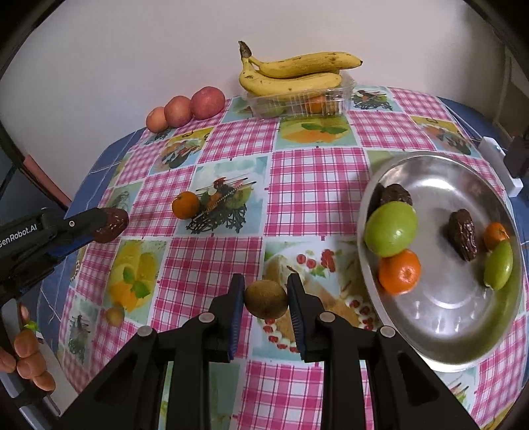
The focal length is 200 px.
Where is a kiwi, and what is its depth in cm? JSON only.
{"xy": [265, 297], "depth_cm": 10.8}
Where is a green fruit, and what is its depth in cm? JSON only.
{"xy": [392, 226], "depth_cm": 12.3}
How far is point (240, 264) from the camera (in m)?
0.202
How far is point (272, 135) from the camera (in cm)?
28.5
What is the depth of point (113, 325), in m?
0.182
